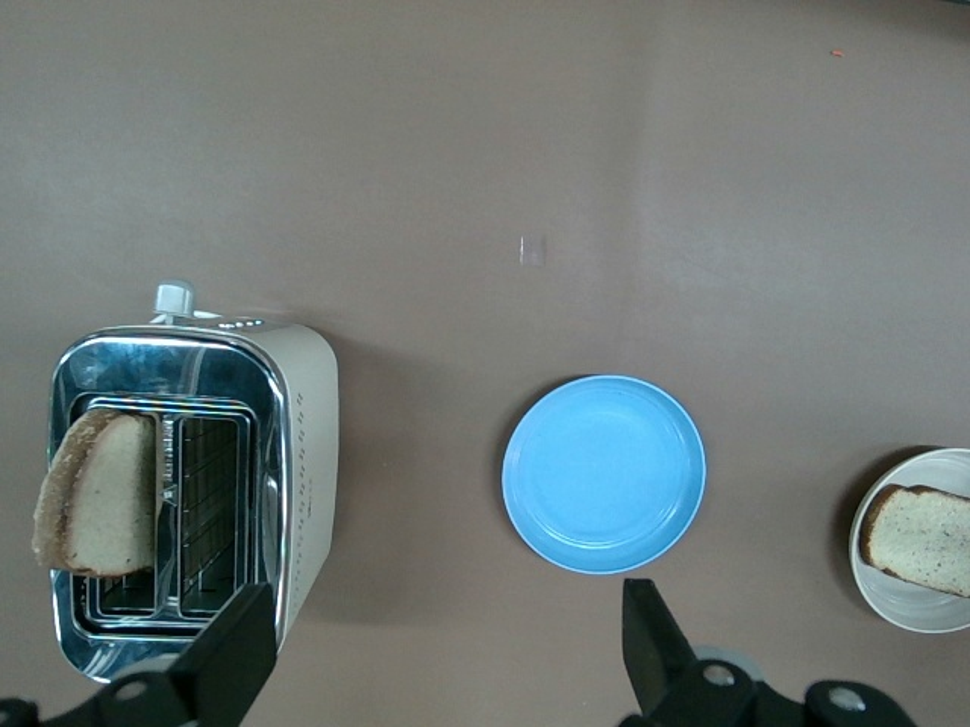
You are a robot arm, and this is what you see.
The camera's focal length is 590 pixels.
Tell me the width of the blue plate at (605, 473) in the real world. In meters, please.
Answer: 0.199 m.
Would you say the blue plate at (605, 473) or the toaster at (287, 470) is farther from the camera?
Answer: The blue plate.
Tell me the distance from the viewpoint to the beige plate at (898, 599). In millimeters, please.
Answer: 611 mm.
